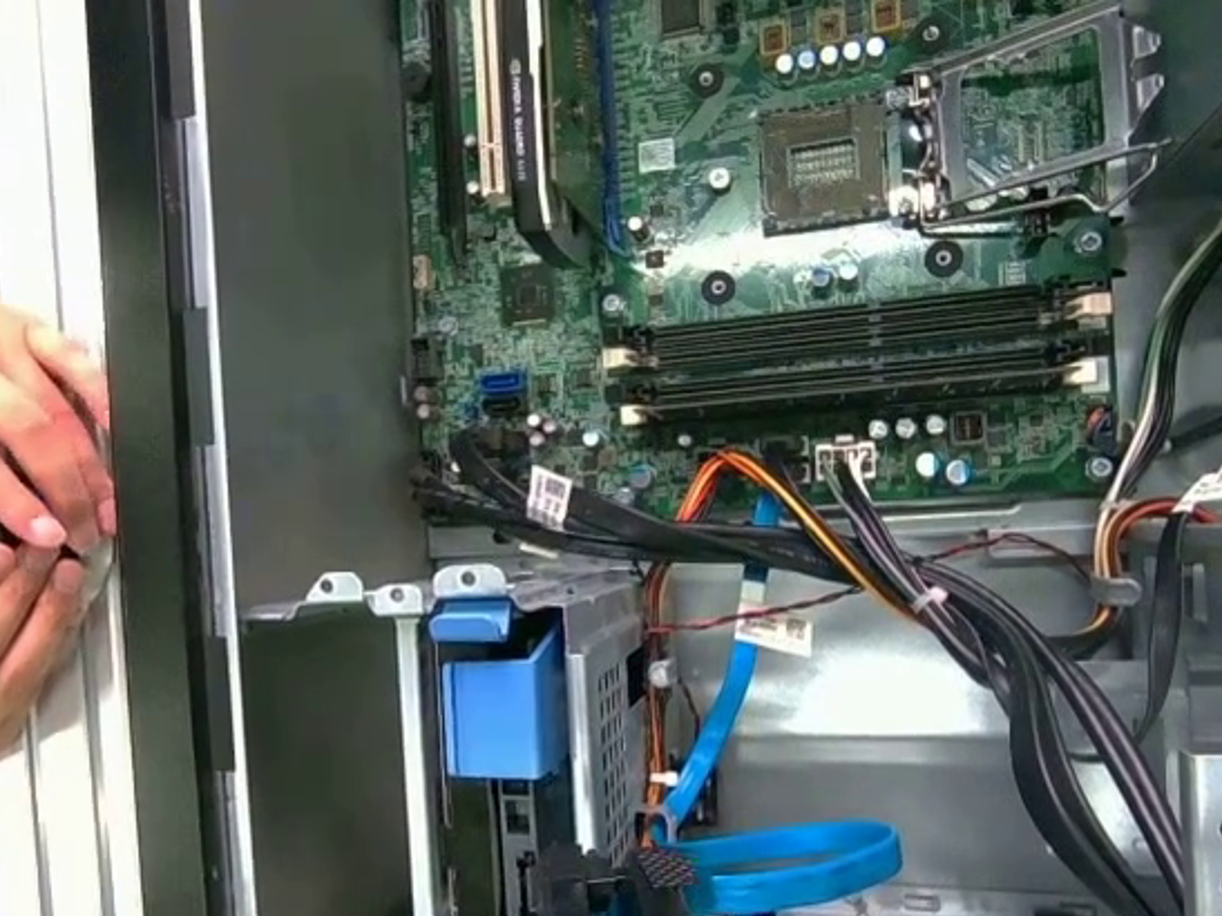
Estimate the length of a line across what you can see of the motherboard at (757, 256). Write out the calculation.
Real size ~ 24.5 cm
Opposite edges: (414, 256), (1115, 256)
Apparent size = 1115 - 414 = 701 px
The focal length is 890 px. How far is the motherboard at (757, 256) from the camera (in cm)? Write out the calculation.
Distance from the camera = focal length * real size / apparent size = 890 * 24.5 / 701 = 31.1 cm
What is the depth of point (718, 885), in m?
0.168
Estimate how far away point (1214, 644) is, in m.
0.219
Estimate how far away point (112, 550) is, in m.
0.424
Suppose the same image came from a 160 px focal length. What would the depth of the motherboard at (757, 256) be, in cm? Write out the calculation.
Distance from the camera = focal length * real size / apparent size = 160 * 24.5 / 701 = 5.6 cm
